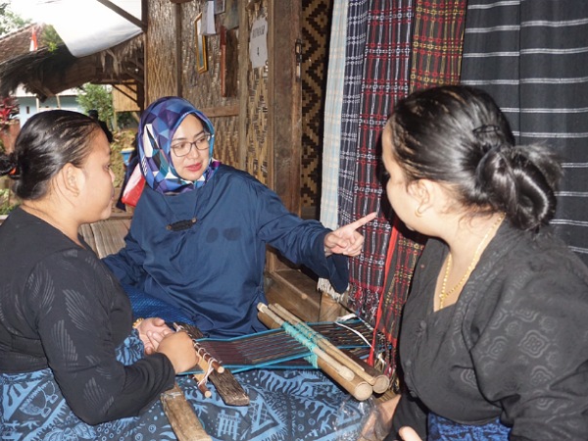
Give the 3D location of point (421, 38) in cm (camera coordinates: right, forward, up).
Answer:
(47, 230, 67)

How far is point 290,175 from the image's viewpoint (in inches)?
175

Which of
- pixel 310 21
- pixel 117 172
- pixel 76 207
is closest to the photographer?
pixel 76 207

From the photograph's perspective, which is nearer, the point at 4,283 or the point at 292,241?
the point at 4,283

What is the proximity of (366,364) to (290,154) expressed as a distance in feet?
8.90

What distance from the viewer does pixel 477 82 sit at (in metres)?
2.05

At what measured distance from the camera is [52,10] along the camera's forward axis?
8.54 m

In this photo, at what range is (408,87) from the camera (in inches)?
98.6

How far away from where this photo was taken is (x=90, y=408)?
1.44m

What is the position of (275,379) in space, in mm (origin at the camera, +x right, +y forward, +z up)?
(-63, 2146, -551)

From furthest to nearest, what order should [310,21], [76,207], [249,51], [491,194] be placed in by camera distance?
[310,21] → [249,51] → [76,207] → [491,194]

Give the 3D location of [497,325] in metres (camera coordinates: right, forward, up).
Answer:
(0.40, 1.22, -0.21)

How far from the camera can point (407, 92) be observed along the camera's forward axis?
2516 mm

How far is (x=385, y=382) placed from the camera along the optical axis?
1.75 metres

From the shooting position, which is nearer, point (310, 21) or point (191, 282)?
point (191, 282)

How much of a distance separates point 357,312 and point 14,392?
1748 mm

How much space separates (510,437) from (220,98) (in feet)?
16.9

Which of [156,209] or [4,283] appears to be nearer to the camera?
[4,283]

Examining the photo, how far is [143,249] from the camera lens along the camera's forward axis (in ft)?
9.00

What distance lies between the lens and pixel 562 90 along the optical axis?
1.86 m

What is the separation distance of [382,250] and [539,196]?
1.46m

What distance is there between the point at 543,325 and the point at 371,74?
1.69 m

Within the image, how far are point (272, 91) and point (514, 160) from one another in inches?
124
